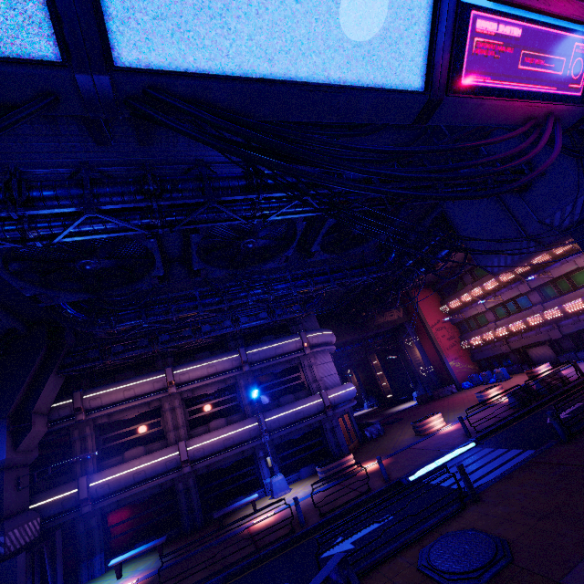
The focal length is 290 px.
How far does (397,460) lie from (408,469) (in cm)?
211

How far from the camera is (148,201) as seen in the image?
6.47m

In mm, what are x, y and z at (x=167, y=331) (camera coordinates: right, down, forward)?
(-7691, 2451, 18031)

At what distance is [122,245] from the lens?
10875 millimetres

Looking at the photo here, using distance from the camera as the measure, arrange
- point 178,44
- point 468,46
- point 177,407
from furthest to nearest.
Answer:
point 177,407
point 468,46
point 178,44

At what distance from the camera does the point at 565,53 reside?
5.89 meters

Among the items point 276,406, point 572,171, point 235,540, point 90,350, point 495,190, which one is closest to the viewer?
point 495,190

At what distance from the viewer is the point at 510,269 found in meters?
16.7

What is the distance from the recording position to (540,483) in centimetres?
895

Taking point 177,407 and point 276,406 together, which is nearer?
point 177,407

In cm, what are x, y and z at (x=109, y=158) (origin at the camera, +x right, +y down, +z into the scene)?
(-538, -393, 859)

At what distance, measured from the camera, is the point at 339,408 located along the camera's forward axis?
21484mm

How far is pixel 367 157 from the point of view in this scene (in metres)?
5.41

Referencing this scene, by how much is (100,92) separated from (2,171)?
4.58 meters

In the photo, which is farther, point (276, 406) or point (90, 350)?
point (276, 406)

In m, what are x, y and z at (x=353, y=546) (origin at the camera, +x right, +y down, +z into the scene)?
(2.03, 8.36, 9.61)

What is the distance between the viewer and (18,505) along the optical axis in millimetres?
13398

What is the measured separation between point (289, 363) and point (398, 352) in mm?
23186

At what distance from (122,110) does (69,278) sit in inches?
443

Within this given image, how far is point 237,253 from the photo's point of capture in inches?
569

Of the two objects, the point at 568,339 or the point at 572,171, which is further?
the point at 568,339

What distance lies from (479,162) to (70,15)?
19.6 ft

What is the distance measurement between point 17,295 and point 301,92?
50.3ft
